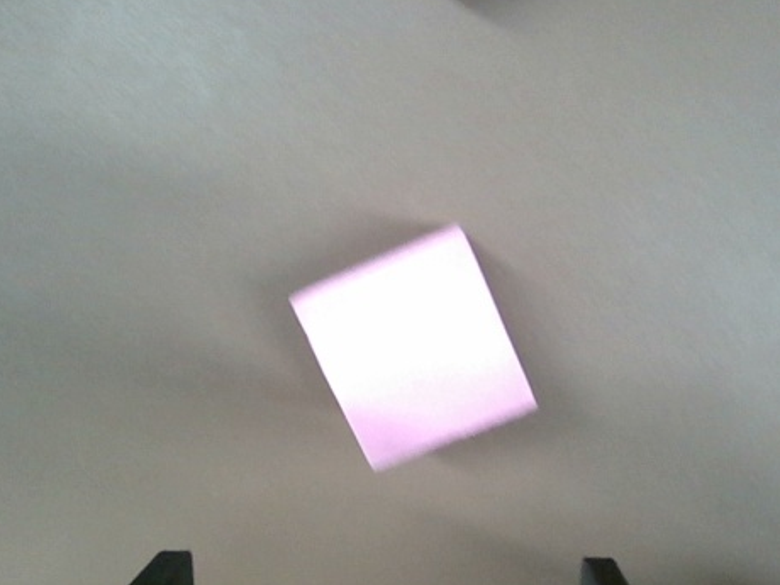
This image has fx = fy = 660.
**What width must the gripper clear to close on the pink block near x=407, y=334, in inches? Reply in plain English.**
The width across the pink block near x=407, y=334 works out to 2.2 inches.

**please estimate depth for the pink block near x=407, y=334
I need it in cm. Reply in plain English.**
From the lens, the pink block near x=407, y=334 is about 20.5 centimetres away.

